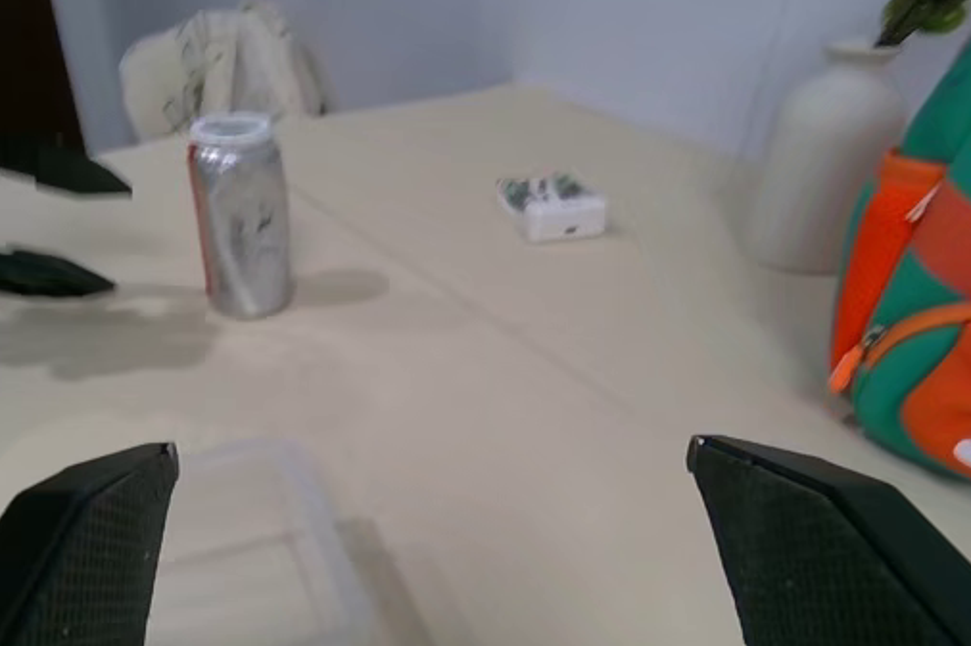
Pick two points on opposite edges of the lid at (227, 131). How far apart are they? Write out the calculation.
Real size ≈ 4.4 cm
Endpoints: (190, 131), (271, 131)
Size in the image = 271 - 190 = 81 px
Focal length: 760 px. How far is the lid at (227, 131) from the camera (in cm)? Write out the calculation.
Distance = focal length × real size / size in the image = 760 × 4.4 / 81 = 41.3 cm
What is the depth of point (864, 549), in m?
0.068
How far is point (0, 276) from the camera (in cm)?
38.2
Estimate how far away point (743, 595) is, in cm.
9.0
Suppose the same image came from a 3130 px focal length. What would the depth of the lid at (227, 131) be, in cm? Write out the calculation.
Distance = focal length × real size / size in the image = 3130 × 4.4 / 81 = 170.0 cm
